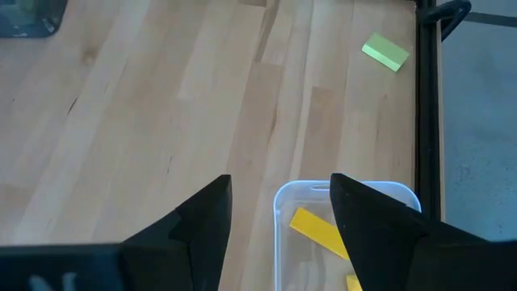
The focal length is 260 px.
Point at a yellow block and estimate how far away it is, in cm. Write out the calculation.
Location: (308, 223)
Opposite edges: (317, 243), (329, 223)
Span in pixels = √((329 - 317)² + (243 - 223)²) = 23 px
Real span ≈ 2.6 cm
Distance from the camera = focal length × real span / span in pixels = 260 × 2.6 / 23 = 29.4 cm
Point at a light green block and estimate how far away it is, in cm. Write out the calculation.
Location: (380, 48)
Opposite edges: (367, 40), (403, 63)
Span in pixels = √((403 - 367)² + (63 - 40)²) = 43 px
Real span ≈ 6.0 cm
Distance from the camera = focal length × real span / span in pixels = 260 × 6.0 / 43 = 36.3 cm
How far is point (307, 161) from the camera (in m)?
0.34
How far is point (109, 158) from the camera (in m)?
0.35
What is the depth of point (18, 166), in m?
0.35
